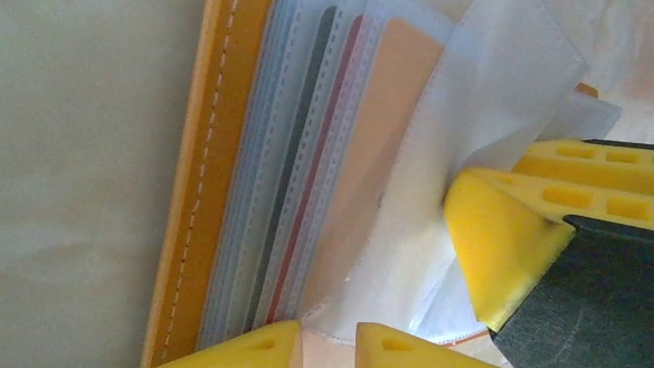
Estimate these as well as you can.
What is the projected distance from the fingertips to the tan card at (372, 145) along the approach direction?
about 24 millimeters
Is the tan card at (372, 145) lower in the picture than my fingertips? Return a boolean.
false
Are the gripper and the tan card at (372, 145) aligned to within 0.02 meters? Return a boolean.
false
